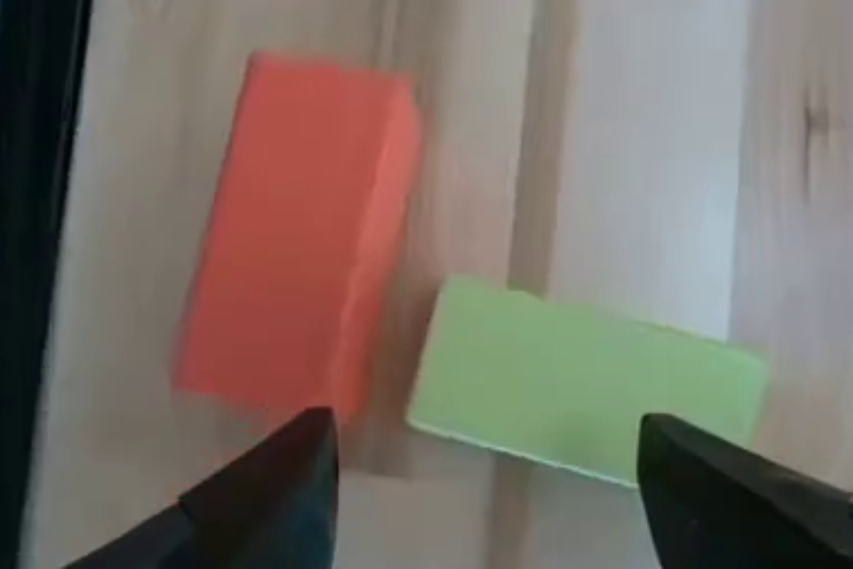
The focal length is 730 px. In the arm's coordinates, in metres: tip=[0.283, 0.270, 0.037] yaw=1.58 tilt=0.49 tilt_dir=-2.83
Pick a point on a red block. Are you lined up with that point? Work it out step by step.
Red block: at (296, 233)
Going straight down, the gripper lands at: (499, 431)
Gap right in the image ~ -0.034 m
Gap up in the image ~ 0.033 m
Image right, in the arm's axes = (cos(yaw), sin(yaw)) = (cos(1.58), sin(1.58)) = (-0.009, 1.000)
Image up, in the arm's axes = (-sin(yaw), cos(yaw)) = (-1.000, -0.009)
Move = gap right * image right + gap up * image up = -0.034 * (-0.009, 1.000) + 0.033 * (-1.000, -0.009) = (-0.033, -0.034) m
New position = tip + move = (0.283, 0.270) + (-0.033, -0.034) = (0.250, 0.236) m
Length of the move = sqrt((-0.033)**2 + (-0.034)**2) = 0.047 m
Lined up (within 0.02 m)? 0.047 >= 0.02, so no
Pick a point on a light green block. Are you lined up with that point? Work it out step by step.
Light green block: at (583, 384)
Going straight down, the gripper lands at: (499, 431)
Gap right in the image ~ 0.014 m
Gap up in the image ~ 0.009 m
Image right, in the arm's axes = (cos(yaw), sin(yaw)) = (cos(1.58), sin(1.58)) = (-0.009, 1.000)
Image up, in the arm's axes = (-sin(yaw), cos(yaw)) = (-1.000, -0.009)
Move = gap right * image right + gap up * image up = 0.014 * (-0.009, 1.000) + 0.009 * (-1.000, -0.009) = (-0.009, 0.014) m
New position = tip + move = (0.283, 0.270) + (-0.009, 0.014) = (0.274, 0.284) m
Length of the move = sqrt((-0.009)**2 + 0.014**2) = 0.017 m
Lined up (within 0.02 m)? 0.017 < 0.02, so yes
